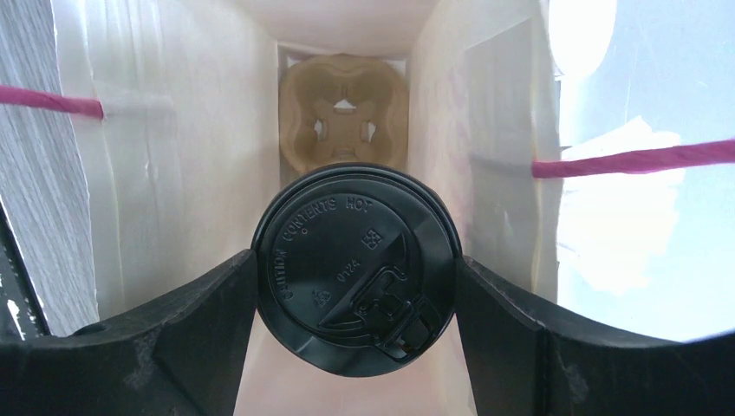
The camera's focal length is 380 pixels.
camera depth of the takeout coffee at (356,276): 0.142 metres
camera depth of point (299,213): 0.141 metres
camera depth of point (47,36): 0.246 metres
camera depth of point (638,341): 0.062 metres
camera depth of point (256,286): 0.136 metres
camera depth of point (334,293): 0.143 metres
